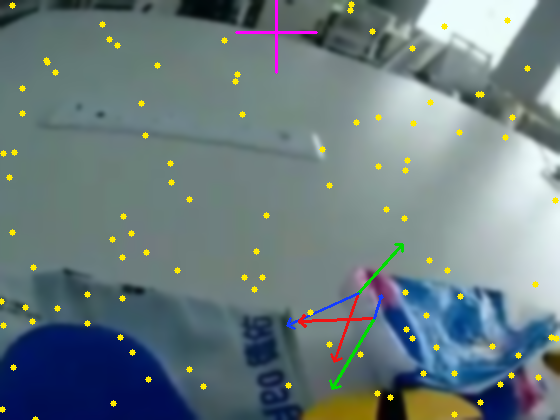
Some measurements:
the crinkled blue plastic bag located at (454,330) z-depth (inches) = 5
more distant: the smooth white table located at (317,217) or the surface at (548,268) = surface at (548,268)
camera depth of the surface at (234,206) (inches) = 10
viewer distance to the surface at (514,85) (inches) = 82
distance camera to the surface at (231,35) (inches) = 26
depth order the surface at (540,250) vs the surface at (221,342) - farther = surface at (540,250)
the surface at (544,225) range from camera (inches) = 16
